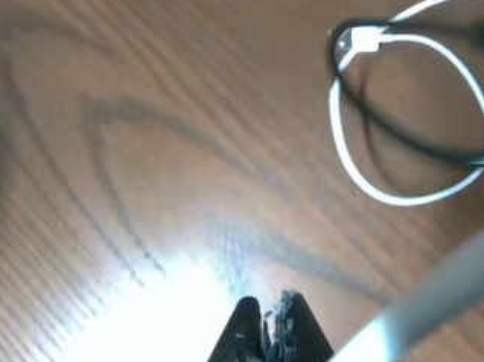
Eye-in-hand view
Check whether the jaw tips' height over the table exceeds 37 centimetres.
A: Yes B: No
B: No
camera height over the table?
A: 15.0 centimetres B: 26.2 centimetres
B: 26.2 centimetres
